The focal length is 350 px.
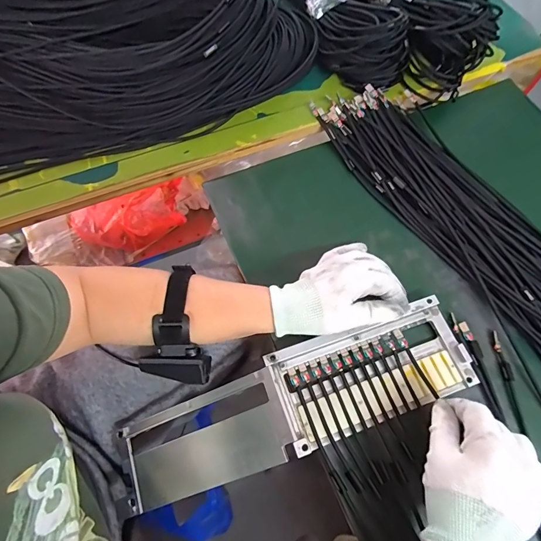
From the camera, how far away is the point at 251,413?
1.172 feet

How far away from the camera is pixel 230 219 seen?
1.430ft

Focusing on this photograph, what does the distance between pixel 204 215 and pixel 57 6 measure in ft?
1.442

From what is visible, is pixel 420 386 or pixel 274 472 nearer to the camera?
pixel 420 386

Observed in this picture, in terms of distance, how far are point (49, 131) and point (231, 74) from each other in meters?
0.247

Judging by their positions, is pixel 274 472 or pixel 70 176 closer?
pixel 70 176

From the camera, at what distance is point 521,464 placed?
0.898 ft

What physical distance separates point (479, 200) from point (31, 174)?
56.0 centimetres

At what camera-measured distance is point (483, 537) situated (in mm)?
247

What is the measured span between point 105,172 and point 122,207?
24.8cm

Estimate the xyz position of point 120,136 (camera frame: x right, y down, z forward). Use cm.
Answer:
(-19.5, -17.4, 45.8)

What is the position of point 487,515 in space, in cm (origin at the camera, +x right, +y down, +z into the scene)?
(15.4, 17.4, 25.0)

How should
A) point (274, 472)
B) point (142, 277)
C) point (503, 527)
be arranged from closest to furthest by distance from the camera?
point (503, 527) < point (142, 277) < point (274, 472)

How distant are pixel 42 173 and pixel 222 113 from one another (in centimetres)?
24.2

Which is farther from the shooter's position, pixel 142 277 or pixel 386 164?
pixel 386 164

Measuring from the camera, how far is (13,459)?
23.6 centimetres

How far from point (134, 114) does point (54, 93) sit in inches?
4.18

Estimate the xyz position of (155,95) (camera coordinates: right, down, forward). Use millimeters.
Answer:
(-145, -220, 446)

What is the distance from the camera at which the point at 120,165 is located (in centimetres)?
45.4

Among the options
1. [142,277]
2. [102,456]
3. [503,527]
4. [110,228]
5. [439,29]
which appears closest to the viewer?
[503,527]

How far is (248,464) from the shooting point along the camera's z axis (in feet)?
1.136

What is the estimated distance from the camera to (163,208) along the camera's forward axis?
784mm

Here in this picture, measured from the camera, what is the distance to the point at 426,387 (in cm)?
36.7
